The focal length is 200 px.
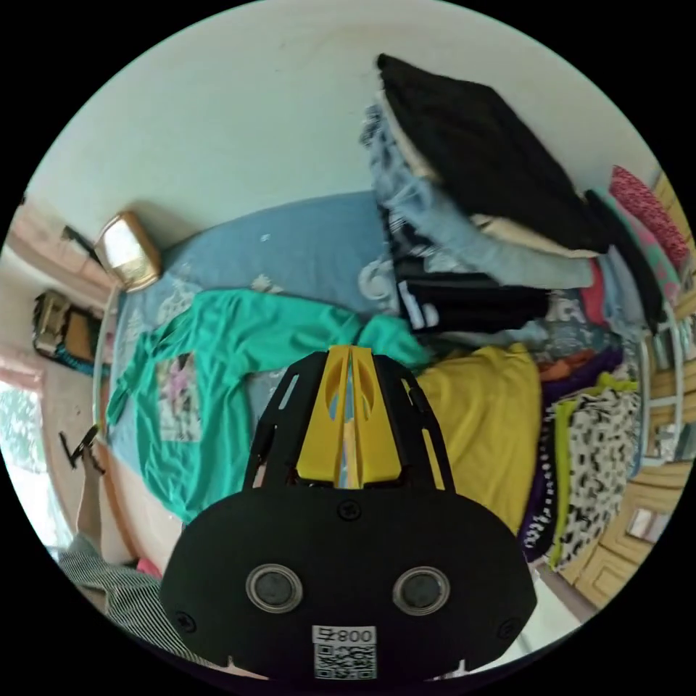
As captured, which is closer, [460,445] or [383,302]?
[460,445]

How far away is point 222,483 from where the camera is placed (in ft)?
1.177

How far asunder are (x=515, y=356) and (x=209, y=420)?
0.629 metres

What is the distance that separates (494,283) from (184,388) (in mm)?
708

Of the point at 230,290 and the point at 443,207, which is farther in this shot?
the point at 230,290

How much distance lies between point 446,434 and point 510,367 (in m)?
0.154

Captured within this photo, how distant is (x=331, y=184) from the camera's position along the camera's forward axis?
0.455 m

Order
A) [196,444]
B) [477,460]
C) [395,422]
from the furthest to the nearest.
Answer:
[196,444] > [477,460] > [395,422]

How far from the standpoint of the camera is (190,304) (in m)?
0.495

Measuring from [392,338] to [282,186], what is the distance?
1.758 feet

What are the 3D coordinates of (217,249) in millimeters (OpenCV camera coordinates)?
(-420, -327, 516)

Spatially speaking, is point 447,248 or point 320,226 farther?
point 320,226

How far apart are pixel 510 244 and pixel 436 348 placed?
0.229 m

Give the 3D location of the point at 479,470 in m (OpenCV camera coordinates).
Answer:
(0.180, 0.162, 0.217)

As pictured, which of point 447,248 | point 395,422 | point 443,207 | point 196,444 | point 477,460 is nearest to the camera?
point 395,422

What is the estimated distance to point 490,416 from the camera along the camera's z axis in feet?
0.763

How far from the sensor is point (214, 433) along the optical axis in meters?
0.388

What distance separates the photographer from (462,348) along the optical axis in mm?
345

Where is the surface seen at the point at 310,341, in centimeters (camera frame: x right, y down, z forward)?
(-7.5, -2.2, 39.3)

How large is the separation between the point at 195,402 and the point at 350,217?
62.2cm

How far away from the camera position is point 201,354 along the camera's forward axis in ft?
1.436

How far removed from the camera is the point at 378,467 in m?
0.060

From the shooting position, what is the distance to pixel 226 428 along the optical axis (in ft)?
1.218
